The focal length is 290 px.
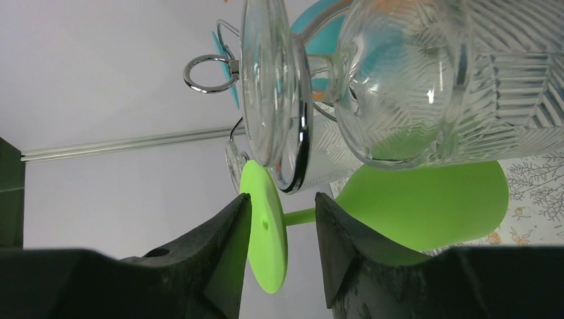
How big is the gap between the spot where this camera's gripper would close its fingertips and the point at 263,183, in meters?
0.014

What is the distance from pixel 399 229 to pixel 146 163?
3.169 ft

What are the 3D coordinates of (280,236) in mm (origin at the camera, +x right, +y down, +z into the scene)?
(-2, 37, 144)

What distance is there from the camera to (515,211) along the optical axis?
0.361m

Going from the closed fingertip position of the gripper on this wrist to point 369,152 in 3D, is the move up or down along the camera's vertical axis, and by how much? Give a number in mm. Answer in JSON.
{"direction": "up", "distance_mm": 22}

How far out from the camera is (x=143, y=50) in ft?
2.163

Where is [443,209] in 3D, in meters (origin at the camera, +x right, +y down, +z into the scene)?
(0.097, 0.028, 0.175)

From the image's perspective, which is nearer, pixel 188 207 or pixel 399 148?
pixel 399 148

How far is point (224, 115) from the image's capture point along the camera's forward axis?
981 mm

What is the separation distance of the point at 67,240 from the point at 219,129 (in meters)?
0.576

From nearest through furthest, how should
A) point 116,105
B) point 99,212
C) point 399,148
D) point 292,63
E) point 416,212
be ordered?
point 292,63, point 399,148, point 416,212, point 116,105, point 99,212

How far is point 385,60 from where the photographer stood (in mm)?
85

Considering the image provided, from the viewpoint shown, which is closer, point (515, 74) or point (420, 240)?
point (515, 74)

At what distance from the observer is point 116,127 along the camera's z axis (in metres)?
0.897

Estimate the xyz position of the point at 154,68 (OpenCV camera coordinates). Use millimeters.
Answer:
(-326, -238, 716)

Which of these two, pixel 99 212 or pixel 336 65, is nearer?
pixel 336 65

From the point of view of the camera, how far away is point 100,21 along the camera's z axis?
57.2cm

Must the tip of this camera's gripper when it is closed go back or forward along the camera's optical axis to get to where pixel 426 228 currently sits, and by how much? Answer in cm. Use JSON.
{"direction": "forward", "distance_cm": 2.6}

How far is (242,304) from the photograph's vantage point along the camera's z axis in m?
0.858

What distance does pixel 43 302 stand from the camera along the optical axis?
3.1 centimetres

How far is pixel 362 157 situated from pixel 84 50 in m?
0.739

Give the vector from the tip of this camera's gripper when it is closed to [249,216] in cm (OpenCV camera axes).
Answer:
(-1.5, 0.6, -1.8)

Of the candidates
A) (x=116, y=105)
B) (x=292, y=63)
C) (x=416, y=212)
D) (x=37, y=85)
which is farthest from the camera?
(x=116, y=105)

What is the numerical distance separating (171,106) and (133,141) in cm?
22.2

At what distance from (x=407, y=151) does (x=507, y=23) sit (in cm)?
4.2

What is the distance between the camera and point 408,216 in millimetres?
173

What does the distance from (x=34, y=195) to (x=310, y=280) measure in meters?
0.897
